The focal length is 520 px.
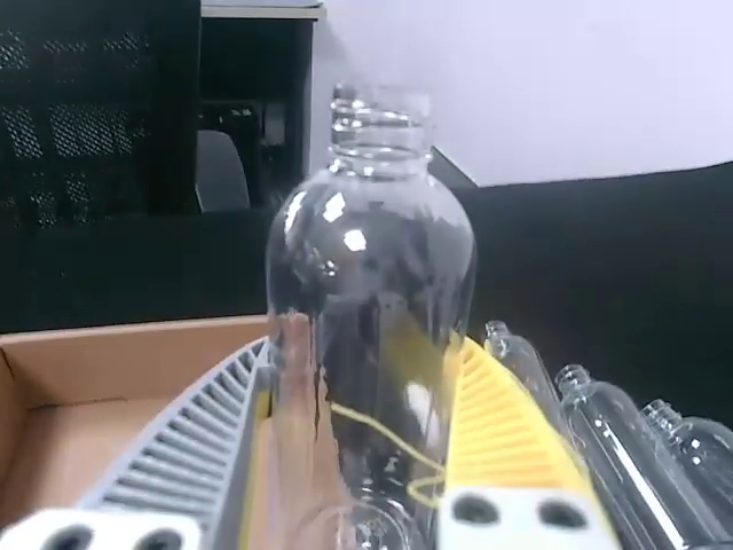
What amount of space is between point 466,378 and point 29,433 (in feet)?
0.931

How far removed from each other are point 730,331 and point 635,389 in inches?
4.82

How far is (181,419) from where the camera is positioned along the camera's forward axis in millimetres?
94

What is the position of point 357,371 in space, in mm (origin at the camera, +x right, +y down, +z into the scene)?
(1, 20, 98)

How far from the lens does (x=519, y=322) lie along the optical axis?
0.407 metres

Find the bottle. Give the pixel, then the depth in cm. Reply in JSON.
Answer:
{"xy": [372, 311], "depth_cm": 9.4}

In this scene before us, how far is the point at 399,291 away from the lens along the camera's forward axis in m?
0.093

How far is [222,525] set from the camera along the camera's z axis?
0.078m

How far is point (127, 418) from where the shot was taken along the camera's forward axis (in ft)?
0.993

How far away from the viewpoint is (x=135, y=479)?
8.1 centimetres

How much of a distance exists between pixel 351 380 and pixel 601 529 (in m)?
0.046

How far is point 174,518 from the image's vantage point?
0.072 meters

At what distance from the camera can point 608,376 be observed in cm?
35.9

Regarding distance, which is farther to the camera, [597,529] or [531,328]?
[531,328]

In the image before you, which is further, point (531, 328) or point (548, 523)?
point (531, 328)

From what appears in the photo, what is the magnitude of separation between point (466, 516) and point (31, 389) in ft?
0.993

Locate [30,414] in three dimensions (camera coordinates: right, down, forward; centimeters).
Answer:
(-18.7, 8.5, 30.3)

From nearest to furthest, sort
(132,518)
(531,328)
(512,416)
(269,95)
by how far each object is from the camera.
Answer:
1. (132,518)
2. (512,416)
3. (531,328)
4. (269,95)
